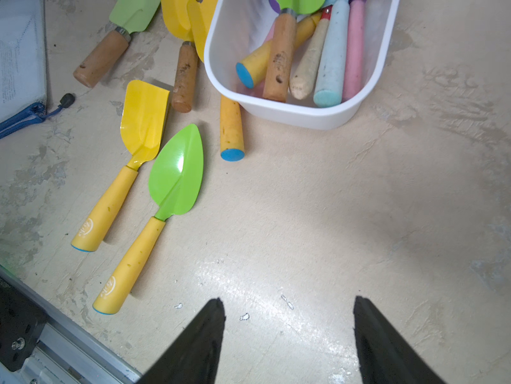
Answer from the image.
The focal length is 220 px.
How far left or right should I steer the arm to line up with the brown wooden handle at pixel x=279, y=50 in millimeters? Tell me briefly.
Best guess: 10 millimetres to the left.
In the gripper frame, what's the up/down move from the current aim to the brown wooden handle at pixel x=279, y=50 in millimeters? Tell me briefly.
Nudge it 108 millimetres up.
what's the forward distance to the brown wooden handle at pixel x=279, y=50 from the fingertips along the approach axis
[millimeters] Tell me briefly.
The brown wooden handle at pixel x=279, y=50 is 189 millimetres ahead.
